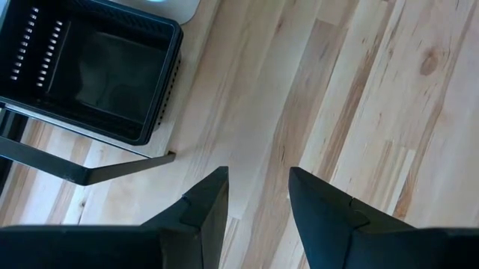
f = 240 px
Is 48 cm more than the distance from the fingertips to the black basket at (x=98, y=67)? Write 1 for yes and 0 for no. 1
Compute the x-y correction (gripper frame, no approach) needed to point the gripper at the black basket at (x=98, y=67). left by 17.5 cm, up by 3.6 cm
